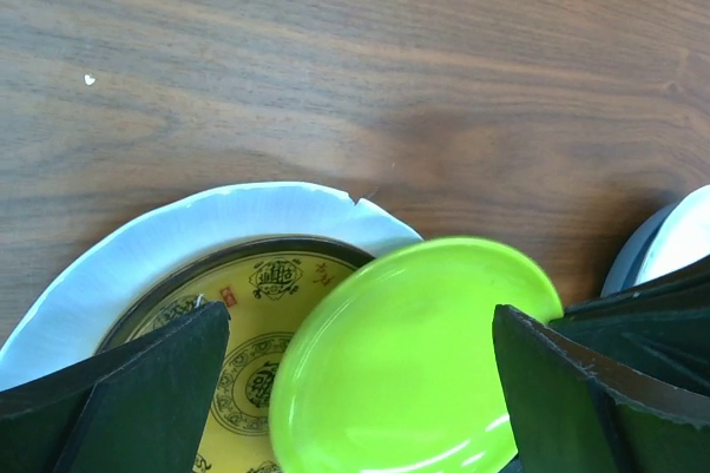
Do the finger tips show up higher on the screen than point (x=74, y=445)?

yes

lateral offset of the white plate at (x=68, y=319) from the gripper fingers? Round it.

left: 10 cm

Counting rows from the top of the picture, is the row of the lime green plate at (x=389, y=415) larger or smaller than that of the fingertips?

larger

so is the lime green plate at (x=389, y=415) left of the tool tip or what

no

